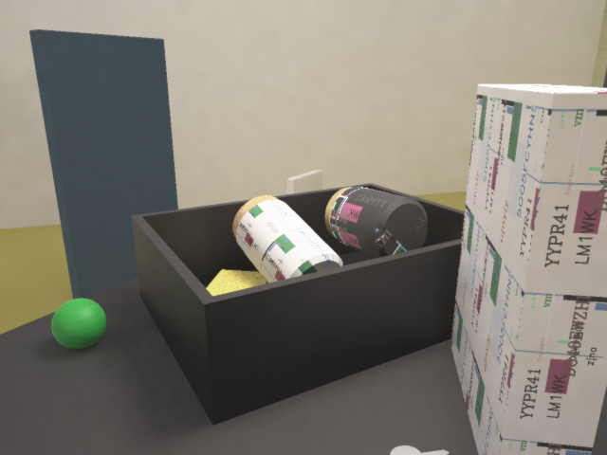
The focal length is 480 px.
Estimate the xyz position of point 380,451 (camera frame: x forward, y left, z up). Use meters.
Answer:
(0.398, -0.064, -0.187)

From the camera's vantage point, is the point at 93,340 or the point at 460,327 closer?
the point at 460,327

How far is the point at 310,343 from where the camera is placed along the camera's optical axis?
0.460 metres

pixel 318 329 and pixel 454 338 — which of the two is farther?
pixel 454 338

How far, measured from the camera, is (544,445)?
325mm

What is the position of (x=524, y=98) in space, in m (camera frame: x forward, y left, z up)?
(0.311, -0.144, 0.084)

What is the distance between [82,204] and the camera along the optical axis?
183.5 cm

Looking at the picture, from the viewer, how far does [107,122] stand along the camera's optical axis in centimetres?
186.6

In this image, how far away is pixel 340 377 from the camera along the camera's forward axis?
0.493 metres

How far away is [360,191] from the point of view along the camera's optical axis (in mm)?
636

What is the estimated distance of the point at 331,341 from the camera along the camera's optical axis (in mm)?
473

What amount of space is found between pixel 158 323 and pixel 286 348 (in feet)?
0.694

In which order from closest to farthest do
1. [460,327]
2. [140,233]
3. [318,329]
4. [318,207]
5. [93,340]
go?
[318,329] < [460,327] < [93,340] < [140,233] < [318,207]

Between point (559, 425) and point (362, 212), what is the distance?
32.9 cm

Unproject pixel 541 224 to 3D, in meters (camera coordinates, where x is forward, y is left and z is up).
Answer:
(0.281, -0.140, 0.002)

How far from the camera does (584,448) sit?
1.055 feet

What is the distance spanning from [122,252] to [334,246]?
1.466m

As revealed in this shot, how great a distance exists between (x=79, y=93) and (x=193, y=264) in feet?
4.469

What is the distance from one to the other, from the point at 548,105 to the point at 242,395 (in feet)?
1.110

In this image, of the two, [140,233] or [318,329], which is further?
[140,233]

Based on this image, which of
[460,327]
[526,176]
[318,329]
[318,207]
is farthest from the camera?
[318,207]

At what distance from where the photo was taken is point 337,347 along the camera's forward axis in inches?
18.84

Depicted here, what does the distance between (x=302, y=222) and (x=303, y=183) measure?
133.7cm
